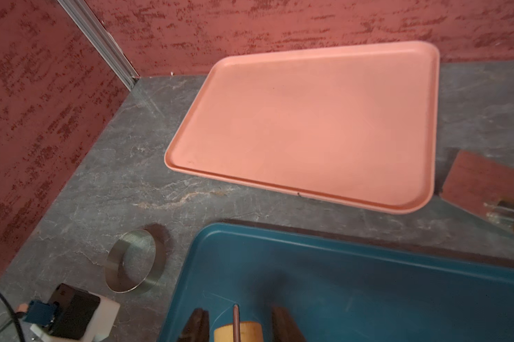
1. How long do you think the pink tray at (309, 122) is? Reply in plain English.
The longest visible dimension of the pink tray at (309, 122) is 38.3 cm.
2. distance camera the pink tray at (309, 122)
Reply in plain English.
The distance between the lens and the pink tray at (309, 122) is 35.4 cm.
